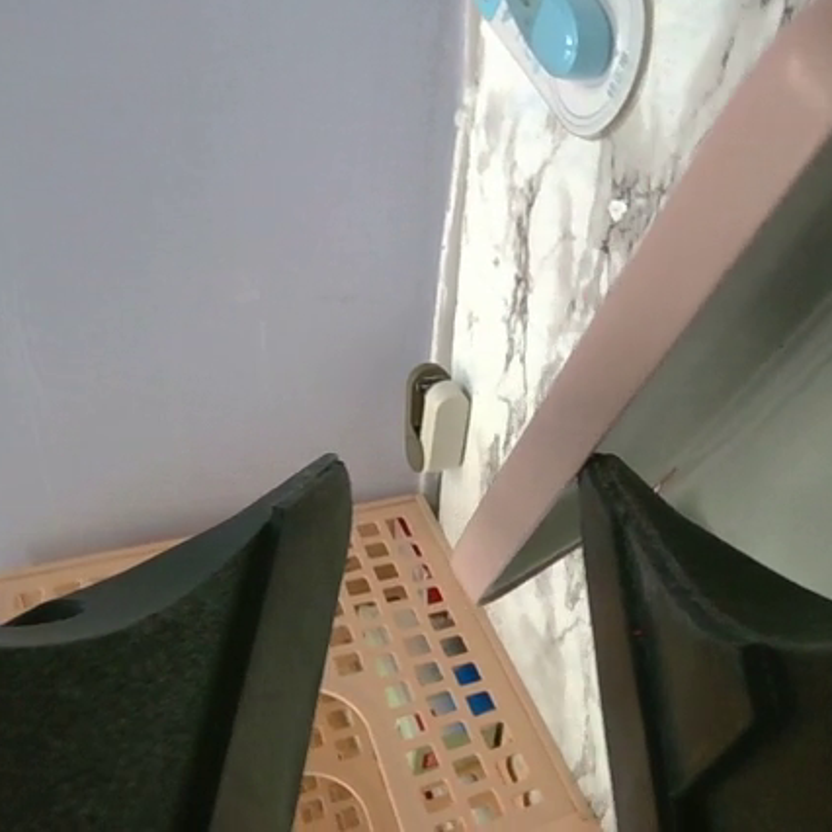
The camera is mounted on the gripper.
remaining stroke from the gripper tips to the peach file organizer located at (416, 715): 1.6 in
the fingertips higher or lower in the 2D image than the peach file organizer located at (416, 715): higher
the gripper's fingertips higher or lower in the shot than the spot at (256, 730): higher
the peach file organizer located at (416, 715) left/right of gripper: left
